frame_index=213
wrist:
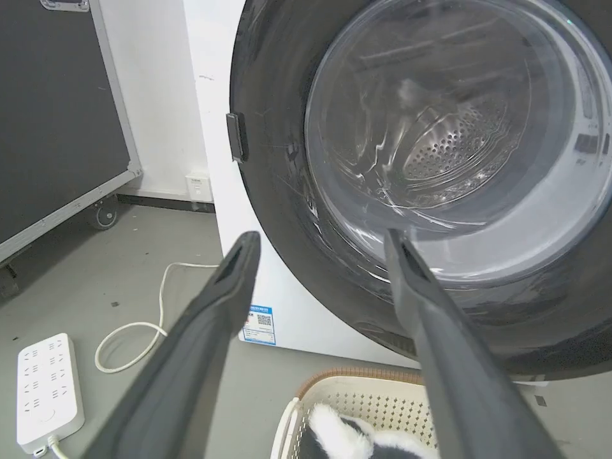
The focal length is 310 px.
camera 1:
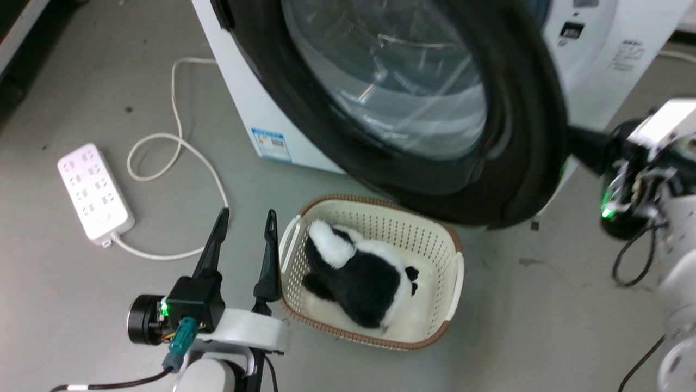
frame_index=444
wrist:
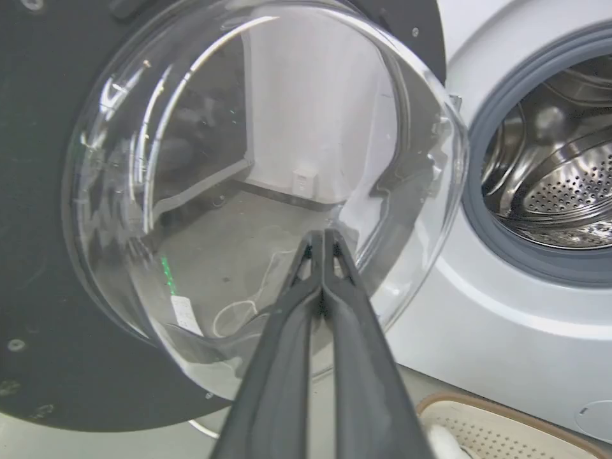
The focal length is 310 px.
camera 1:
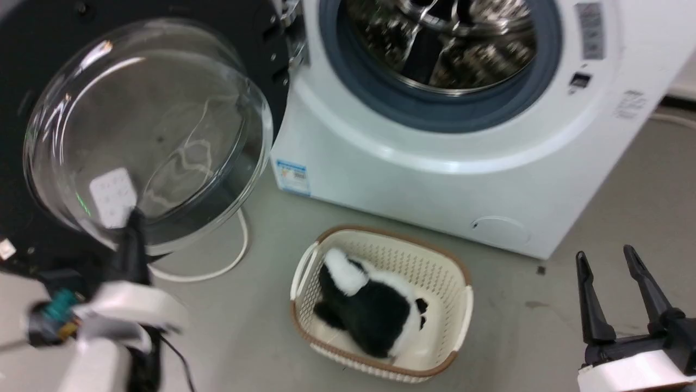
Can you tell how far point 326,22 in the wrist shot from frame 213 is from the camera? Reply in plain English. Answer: The camera depth at point 326,22 in the wrist shot from frame 213 is 329 millimetres.
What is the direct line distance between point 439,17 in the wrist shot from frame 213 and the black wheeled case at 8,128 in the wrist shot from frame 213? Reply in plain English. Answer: The direct distance between point 439,17 in the wrist shot from frame 213 and the black wheeled case at 8,128 in the wrist shot from frame 213 works out to 939 millimetres.
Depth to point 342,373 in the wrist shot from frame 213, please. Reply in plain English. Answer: Point 342,373 in the wrist shot from frame 213 sits 452 millimetres from the camera.
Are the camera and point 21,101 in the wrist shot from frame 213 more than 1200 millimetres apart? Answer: No.
